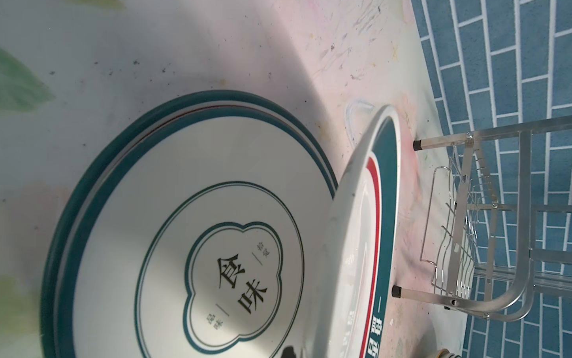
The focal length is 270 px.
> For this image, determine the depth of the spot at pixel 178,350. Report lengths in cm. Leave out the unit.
14
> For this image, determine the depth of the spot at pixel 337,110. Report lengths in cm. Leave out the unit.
28
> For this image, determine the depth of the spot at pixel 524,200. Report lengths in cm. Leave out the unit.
30
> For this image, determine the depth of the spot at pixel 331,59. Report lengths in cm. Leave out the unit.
27
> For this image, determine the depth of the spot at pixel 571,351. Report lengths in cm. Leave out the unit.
61
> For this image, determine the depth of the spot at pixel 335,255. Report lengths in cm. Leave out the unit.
8
